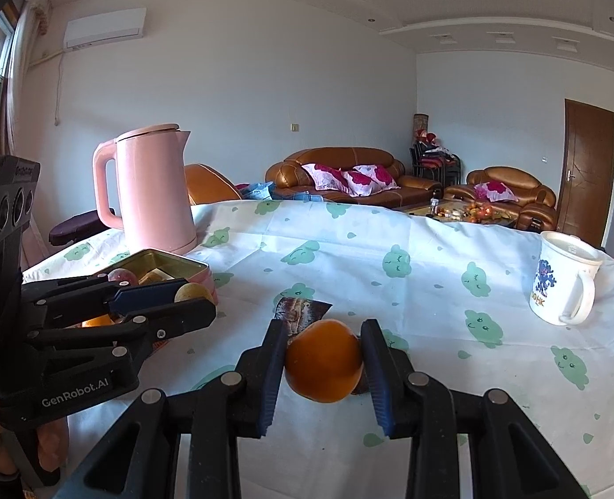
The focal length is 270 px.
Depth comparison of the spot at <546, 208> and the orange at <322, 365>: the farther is the spot at <546, 208>.
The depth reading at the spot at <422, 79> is 374 centimetres.
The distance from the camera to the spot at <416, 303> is 29 centimetres.
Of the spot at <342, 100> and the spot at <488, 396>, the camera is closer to the spot at <488, 396>.
